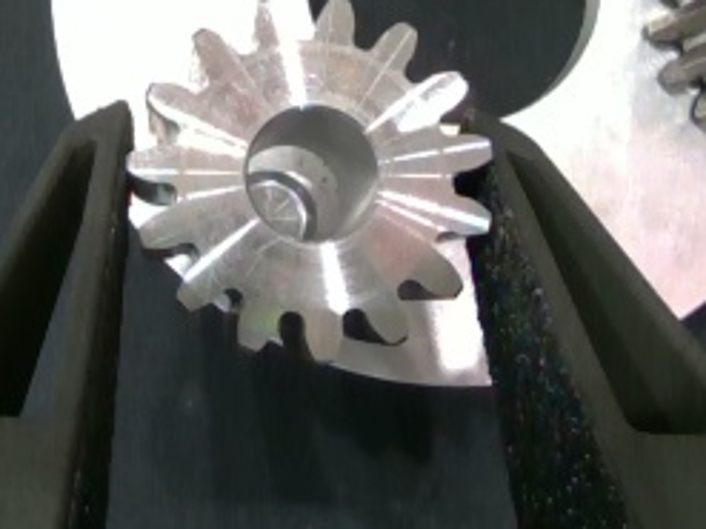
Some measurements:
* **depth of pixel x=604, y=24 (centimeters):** 16
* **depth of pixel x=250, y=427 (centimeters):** 16
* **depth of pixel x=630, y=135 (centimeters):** 16
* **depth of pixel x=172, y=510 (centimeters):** 16
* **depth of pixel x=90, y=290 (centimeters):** 9
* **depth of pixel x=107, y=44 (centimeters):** 15
